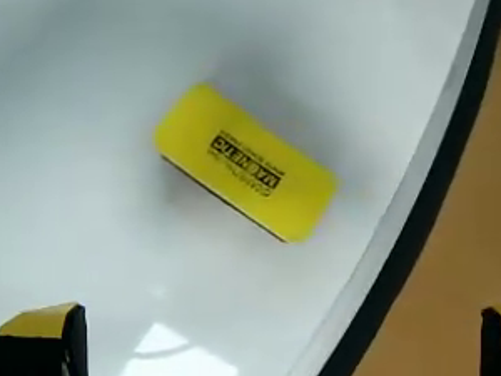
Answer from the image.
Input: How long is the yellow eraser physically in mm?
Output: The real-world length of the yellow eraser comes to approximately 109 mm.
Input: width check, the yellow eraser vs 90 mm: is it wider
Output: No
